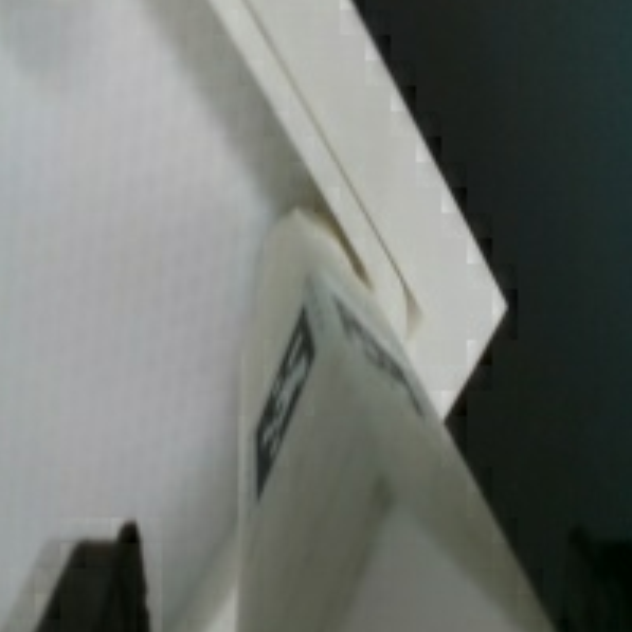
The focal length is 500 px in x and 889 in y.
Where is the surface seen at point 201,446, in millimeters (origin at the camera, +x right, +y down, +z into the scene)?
(-42, 27, 184)

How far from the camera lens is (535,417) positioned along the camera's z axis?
0.667 ft

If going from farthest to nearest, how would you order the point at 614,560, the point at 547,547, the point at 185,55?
the point at 547,547
the point at 185,55
the point at 614,560

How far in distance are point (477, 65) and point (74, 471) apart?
165mm

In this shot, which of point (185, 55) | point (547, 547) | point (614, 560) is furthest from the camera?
point (547, 547)

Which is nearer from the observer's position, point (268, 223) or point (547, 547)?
point (268, 223)

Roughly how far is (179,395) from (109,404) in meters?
0.024

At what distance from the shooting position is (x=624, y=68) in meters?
0.186

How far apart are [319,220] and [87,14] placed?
8.1 cm

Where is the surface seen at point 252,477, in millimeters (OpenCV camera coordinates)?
(-11, 16, 89)

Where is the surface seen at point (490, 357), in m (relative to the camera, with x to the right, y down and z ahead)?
(0.069, 0.009, 0.197)

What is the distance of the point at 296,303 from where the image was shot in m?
0.100

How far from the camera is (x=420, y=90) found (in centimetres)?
17.7

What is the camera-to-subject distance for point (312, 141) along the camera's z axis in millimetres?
150

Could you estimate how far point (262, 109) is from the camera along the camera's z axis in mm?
169

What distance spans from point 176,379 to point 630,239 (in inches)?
6.95

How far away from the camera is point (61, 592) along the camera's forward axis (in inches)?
2.85

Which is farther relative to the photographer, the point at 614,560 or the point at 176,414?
the point at 176,414

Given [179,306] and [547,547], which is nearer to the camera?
[179,306]

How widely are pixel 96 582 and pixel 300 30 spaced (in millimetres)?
102

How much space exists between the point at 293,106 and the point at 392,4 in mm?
47

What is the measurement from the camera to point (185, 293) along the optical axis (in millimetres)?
175

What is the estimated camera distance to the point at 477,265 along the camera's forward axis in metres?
0.163
